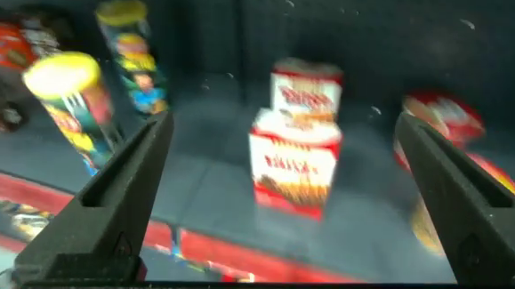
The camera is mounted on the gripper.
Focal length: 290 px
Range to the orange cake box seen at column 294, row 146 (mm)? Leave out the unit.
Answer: 335
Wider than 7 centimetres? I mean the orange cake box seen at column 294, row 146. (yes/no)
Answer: yes
